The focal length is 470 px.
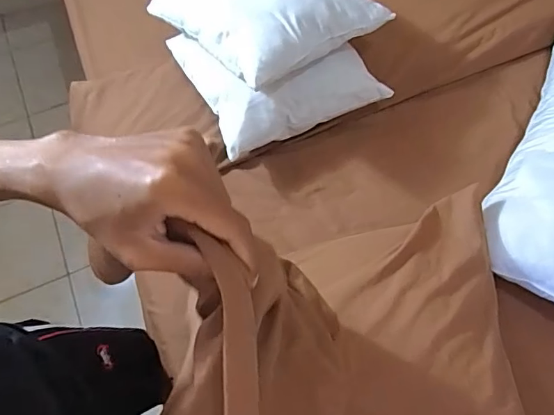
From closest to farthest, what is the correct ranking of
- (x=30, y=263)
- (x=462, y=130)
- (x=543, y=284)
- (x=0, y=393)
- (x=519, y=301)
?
1. (x=0, y=393)
2. (x=543, y=284)
3. (x=519, y=301)
4. (x=462, y=130)
5. (x=30, y=263)

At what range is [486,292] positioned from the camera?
2.444 feet

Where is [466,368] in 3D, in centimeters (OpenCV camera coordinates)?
(28.1, 23.7, 68.4)

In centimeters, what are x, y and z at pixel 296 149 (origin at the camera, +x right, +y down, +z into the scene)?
(4.5, -12.4, 100.2)

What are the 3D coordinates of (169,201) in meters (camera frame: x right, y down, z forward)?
(-0.057, -0.004, 0.265)

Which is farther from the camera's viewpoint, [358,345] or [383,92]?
[383,92]

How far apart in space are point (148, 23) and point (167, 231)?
1612mm

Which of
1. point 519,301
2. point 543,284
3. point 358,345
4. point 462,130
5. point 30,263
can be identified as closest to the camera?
point 358,345

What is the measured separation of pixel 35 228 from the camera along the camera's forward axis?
172.5 centimetres

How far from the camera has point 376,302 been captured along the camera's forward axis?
71.8cm

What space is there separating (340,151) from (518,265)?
0.412 metres

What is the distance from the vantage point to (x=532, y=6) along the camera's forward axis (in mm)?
1050

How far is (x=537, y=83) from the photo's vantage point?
102.0 cm

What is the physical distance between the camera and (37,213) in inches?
67.38

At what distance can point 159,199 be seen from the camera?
0.265 metres

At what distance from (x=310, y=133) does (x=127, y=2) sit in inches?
40.94

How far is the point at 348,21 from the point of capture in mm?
890

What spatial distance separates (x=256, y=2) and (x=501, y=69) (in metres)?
0.593

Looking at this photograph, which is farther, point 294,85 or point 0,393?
point 294,85

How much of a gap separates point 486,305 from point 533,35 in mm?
675

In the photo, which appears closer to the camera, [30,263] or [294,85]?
[294,85]

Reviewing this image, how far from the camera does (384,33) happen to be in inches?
40.89

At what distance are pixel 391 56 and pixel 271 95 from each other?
32.7 cm
